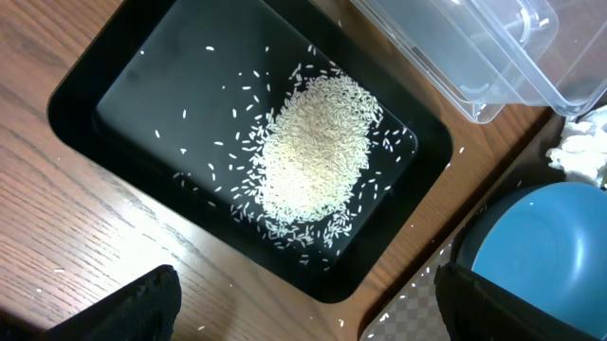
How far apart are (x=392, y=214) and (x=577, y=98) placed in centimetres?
16.4

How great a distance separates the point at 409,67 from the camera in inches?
11.52

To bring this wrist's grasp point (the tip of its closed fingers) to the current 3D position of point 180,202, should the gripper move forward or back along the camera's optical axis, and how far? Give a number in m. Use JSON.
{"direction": "forward", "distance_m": 0.158}

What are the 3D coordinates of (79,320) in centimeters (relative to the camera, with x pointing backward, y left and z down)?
(-6.5, 4.8, 3.2)

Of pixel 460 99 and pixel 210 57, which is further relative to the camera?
pixel 460 99

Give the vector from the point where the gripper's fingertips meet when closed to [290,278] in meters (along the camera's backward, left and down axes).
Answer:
(-0.179, 0.013, 0.062)

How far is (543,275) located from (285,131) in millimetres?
342

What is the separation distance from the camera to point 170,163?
10.14 inches

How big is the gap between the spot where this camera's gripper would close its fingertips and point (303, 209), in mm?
192

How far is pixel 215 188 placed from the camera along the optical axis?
0.878 feet

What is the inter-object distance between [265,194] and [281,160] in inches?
1.33

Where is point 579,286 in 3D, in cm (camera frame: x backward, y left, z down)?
(-35.1, -31.6, 13.3)

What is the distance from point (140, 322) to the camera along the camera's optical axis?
0.266 feet

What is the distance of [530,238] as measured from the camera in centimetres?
34.2

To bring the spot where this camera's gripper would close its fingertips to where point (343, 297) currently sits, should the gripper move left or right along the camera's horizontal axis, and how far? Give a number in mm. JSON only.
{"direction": "right", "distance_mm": 34}

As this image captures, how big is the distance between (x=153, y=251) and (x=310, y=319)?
165 mm

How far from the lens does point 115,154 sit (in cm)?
24.4

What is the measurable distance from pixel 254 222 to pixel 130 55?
168 mm

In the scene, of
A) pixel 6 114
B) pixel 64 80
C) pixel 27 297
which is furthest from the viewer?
pixel 27 297

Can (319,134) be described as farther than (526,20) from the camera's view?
No

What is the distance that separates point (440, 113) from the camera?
306 millimetres

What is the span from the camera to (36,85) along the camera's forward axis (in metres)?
0.23

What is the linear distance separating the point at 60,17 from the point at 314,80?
0.652 ft

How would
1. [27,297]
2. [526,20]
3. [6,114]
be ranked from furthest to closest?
[526,20] > [27,297] > [6,114]

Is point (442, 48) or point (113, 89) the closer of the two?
point (113, 89)

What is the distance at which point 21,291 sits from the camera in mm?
250

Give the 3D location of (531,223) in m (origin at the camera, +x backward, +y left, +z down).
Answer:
(-0.339, -0.251, 0.057)
